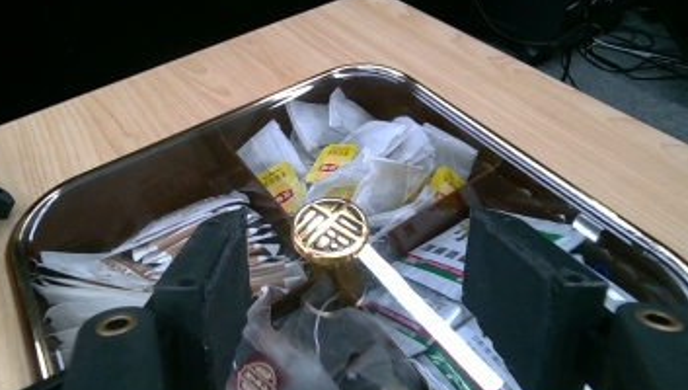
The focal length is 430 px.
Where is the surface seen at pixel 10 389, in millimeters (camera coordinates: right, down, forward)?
(-176, 103, 210)

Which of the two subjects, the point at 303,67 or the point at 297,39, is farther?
the point at 297,39

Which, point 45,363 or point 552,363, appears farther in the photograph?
point 45,363

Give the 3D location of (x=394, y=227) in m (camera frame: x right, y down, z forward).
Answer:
(0.026, 0.017, 0.218)

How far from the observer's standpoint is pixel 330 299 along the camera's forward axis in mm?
191

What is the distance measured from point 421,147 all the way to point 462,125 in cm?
2.9

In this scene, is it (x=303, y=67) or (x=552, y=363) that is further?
(x=303, y=67)

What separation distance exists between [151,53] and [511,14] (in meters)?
1.245

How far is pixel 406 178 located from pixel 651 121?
4.922 feet

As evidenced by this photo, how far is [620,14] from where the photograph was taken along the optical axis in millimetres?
1730

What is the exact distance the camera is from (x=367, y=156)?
0.804ft

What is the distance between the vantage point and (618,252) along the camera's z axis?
0.209m

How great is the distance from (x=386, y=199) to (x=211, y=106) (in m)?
0.209

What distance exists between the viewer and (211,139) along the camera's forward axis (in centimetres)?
26.5

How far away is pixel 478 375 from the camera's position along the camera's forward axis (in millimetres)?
172

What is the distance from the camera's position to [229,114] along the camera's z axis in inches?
10.45

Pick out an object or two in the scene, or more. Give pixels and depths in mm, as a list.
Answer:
- gold knob (330, 231): 176 mm

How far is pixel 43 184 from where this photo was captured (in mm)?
311
